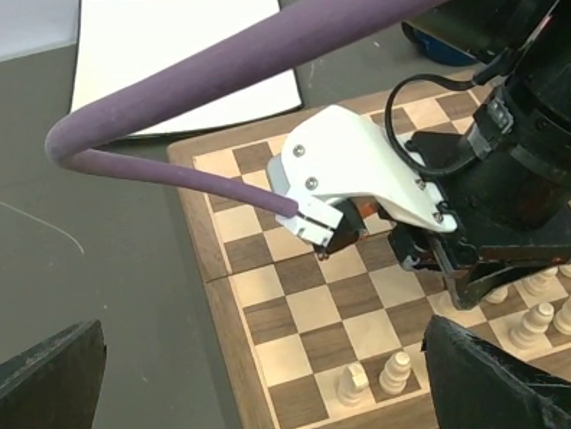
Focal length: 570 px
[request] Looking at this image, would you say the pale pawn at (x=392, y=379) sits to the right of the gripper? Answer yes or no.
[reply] yes
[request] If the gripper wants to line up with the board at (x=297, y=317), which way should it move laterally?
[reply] right
